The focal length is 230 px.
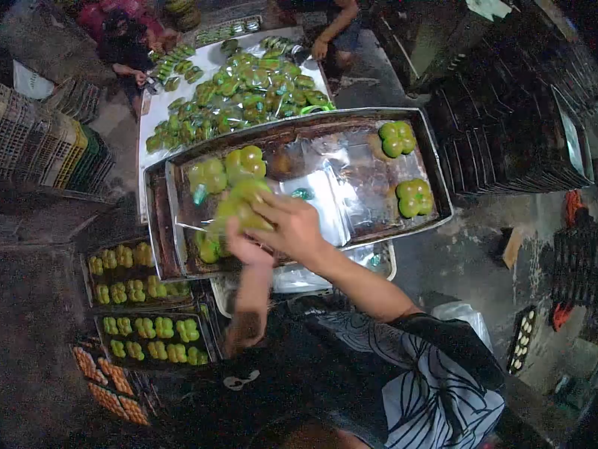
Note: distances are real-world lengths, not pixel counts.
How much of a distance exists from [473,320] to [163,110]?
2.325 meters

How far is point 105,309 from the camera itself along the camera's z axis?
3.060 feet

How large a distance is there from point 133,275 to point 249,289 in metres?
1.014

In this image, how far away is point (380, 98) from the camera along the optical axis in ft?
5.012

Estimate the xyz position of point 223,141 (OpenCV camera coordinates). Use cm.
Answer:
(-22.7, -25.4, 64.5)

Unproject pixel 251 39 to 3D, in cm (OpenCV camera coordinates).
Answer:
(-29.5, -125.7, 116.3)

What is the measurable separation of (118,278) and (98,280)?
0.653ft

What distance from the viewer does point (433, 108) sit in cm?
123.9

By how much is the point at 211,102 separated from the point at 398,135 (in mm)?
883

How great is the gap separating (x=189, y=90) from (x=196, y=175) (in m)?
0.943

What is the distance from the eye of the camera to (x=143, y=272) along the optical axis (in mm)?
982

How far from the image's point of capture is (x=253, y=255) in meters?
0.345

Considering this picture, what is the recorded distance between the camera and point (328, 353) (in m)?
0.323

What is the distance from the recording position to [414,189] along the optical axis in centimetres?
63.4

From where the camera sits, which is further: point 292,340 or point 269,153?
point 269,153

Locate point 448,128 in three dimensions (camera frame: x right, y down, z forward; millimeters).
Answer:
(1016, -649, 1213)

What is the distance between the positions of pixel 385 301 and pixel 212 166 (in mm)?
590

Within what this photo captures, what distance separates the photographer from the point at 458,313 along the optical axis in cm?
107.6

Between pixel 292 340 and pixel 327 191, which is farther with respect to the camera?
pixel 327 191

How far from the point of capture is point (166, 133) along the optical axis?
109.5 centimetres
